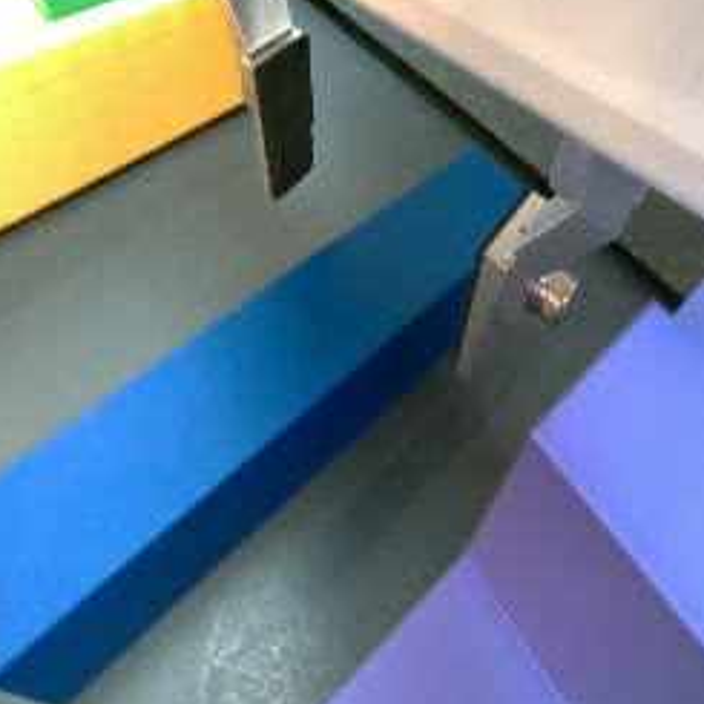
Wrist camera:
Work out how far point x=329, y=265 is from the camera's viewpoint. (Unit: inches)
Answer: 6.1
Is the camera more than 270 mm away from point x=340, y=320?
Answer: no
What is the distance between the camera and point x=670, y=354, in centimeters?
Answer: 6.3
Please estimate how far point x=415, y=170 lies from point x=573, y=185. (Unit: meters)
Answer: 0.154
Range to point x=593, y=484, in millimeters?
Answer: 53
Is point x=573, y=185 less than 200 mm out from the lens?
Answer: yes
